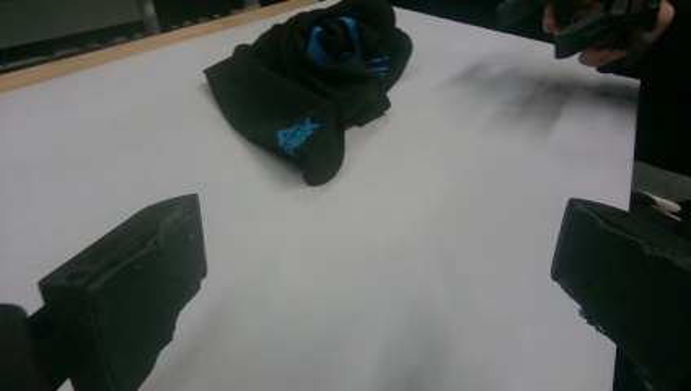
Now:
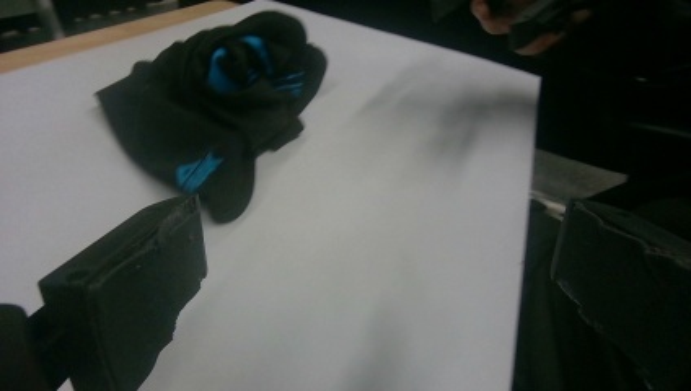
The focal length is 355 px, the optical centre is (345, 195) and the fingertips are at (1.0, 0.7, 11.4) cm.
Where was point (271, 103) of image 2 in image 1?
[363, 78]
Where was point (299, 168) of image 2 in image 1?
[385, 142]
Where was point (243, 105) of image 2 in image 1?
[338, 77]
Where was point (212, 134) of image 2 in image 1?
[310, 101]
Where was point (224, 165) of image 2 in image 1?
[320, 129]
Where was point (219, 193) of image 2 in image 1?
[317, 153]
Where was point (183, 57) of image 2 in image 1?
[284, 34]
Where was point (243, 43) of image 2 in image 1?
[338, 22]
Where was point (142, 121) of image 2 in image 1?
[245, 91]
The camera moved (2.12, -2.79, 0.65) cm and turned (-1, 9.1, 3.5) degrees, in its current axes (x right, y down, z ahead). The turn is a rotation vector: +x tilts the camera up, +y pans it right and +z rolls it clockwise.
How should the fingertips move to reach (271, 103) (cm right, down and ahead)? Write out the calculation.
Same point in image 1: (363, 78)
Lens distortion: small
With the camera's turn undone = (363, 78) rotated by (1, -9.1, -3.5) degrees = (299, 71)
Disparity in y = 71 - 103 = -32 px
Pixels from centre = 71 - 195 = -124 px
Depth = (focal length * move down - pixels from centre * move ahead) / disparity = (355 * (-2.79) - (-124) * 0.65) / (-32) = (-990.45 - (-80.6)) / (-32) = -909.85 / (-32) = 28.4 cm
Right of the camera = (x - centre x) * depth / focal length = (271 - 345) * 28.4 / 355 = -5.9 cm
Down from the camera = (y - centre y) * depth / focal length = (103 - 195) * 28.4 / 355 = -7.4 cm
Offset = (right, down, depth) - fingertips = (-5.9, -7.4, 28.4) - (1.0, 0.7, 11.4) = (-6.9, -8.1, 17.0) cm
Between the fingers? no
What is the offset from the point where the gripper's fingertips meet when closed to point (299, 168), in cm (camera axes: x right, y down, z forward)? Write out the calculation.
Same point in image 1: (385, 142)
Lens distortion: small
With the camera's turn undone = (385, 142) rotated by (1, -9.1, -3.5) degrees = (325, 135)
Disparity in y = 135 - 168 = -33 px
Pixels from centre = 135 - 195 = -60 px
Depth = (focal length * move down - pixels from centre * move ahead) / disparity = (355 * (-2.79) - (-60) * 0.65) / (-33) = (-990.45 - (-39)) / (-33) = -951.45 / (-33) = 28.8 cm
Right of the camera = (x - centre x) * depth / focal length = (299 - 345) * 28.8 / 355 = -3.7 cm
Down from the camera = (y - centre y) * depth / focal length = (168 - 195) * 28.8 / 355 = -2.2 cm
Offset = (right, down, depth) - fingertips = (-3.7, -2.2, 28.8) - (1.0, 0.7, 11.4) = (-4.7, -2.9, 17.4) cm
Between the fingers? no
